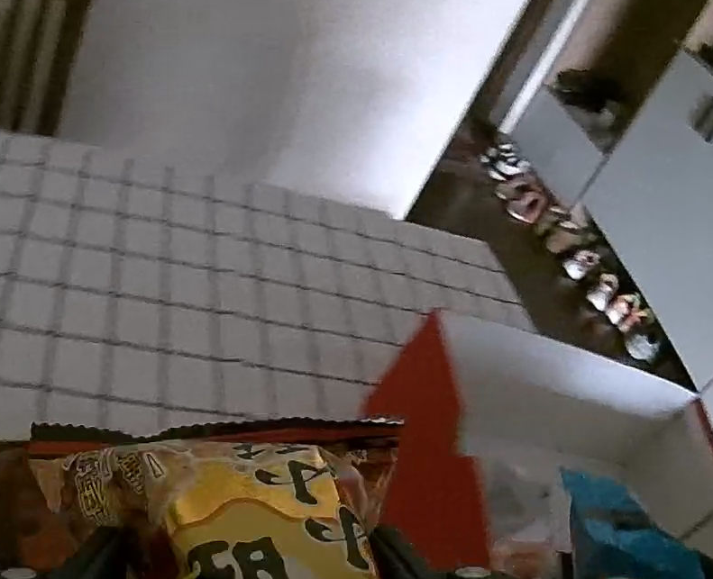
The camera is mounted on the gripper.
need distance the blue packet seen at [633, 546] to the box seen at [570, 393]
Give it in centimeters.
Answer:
Around 36.1cm, point to point.
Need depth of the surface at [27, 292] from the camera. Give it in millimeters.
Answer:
The surface at [27, 292] sits about 431mm away.
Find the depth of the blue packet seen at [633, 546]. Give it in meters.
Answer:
It's about 0.161m away.
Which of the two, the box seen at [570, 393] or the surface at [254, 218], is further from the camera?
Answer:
The surface at [254, 218] is further.
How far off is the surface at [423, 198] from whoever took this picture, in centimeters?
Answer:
Approximately 252.5cm.
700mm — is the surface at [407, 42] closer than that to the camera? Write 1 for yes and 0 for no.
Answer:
0
